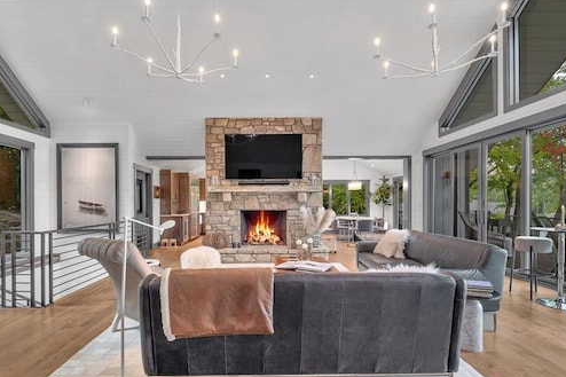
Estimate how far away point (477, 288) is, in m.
2.81
